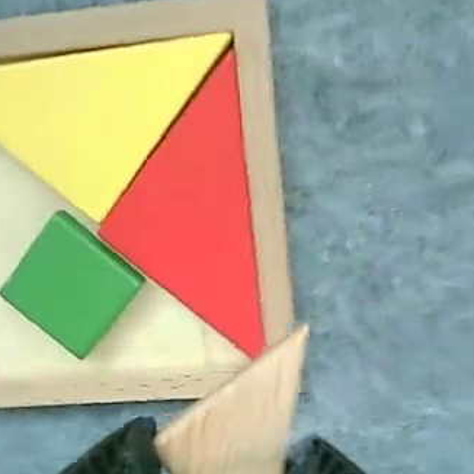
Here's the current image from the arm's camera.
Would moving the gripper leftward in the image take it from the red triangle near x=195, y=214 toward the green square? yes
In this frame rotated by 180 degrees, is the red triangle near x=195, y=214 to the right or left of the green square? left
